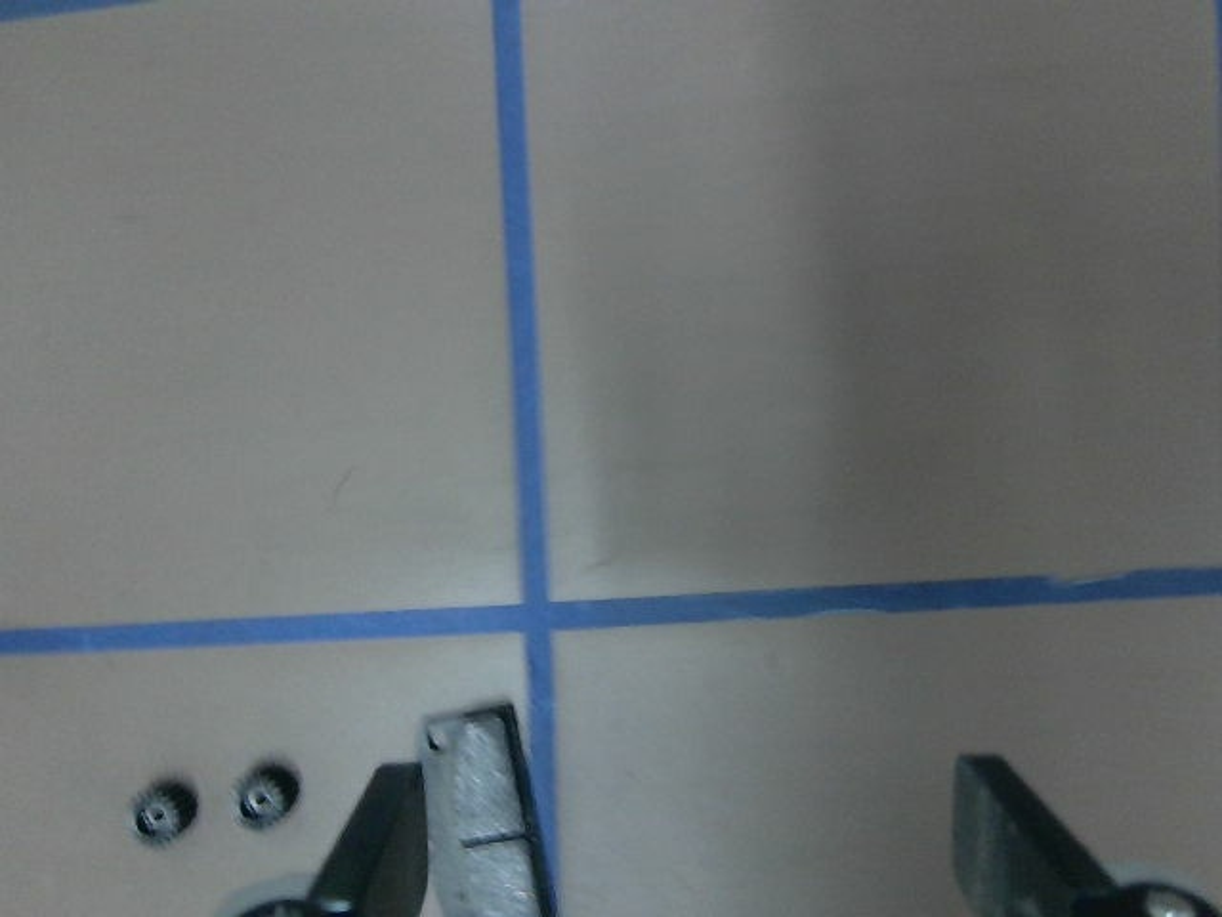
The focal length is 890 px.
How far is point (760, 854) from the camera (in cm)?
30.9
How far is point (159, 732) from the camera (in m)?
0.328
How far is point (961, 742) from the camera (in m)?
0.303
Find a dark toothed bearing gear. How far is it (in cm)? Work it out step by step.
Position in the image: (163, 810)
Endpoints: (134, 831), (193, 792)
Apparent span = √((193 − 134)² + (831 − 792)²) = 71 px
Physical span ≈ 2.5 cm
Distance from the camera = focal length × physical span ÷ apparent span = 890 × 2.5 ÷ 71 = 31.3 cm
